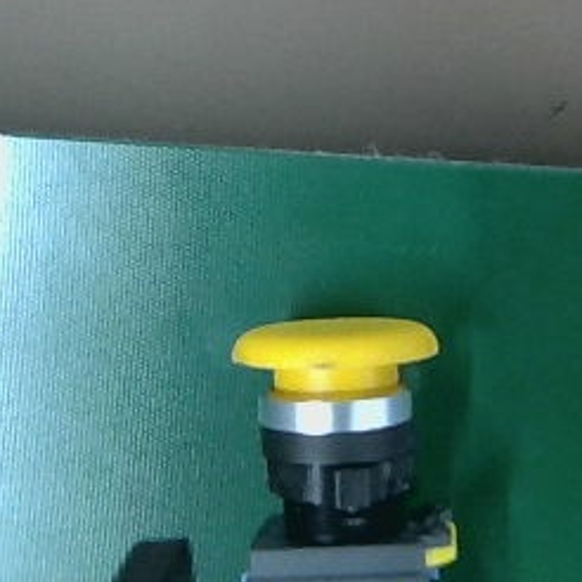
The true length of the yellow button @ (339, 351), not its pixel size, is 3.9 cm.
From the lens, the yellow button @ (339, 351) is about 20.9 cm away.
